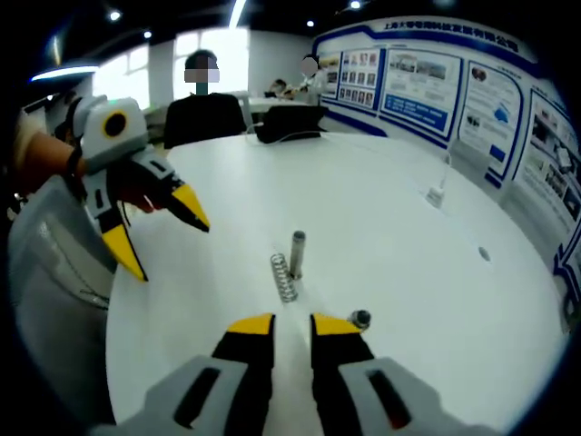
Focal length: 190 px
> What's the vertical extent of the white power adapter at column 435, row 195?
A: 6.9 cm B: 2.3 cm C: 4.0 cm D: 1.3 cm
C: 4.0 cm
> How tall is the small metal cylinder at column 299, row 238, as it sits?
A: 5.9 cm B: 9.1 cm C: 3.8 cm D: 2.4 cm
A: 5.9 cm
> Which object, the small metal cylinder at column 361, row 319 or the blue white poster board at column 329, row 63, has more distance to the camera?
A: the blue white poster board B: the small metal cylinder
A: the blue white poster board
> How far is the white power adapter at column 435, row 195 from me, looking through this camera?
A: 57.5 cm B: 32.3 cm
B: 32.3 cm
